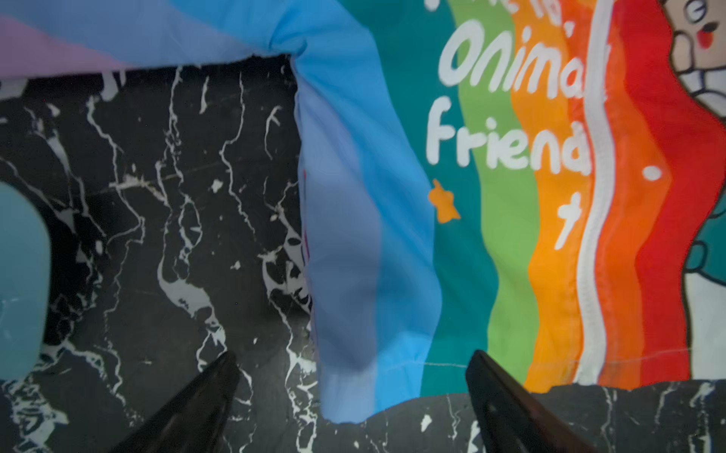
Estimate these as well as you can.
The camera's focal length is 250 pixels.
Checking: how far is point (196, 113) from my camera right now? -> Around 0.136 m.
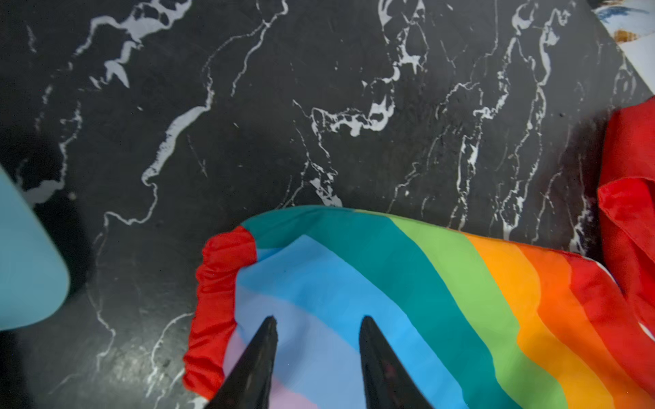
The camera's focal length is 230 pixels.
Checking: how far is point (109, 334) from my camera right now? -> Around 0.108 m.
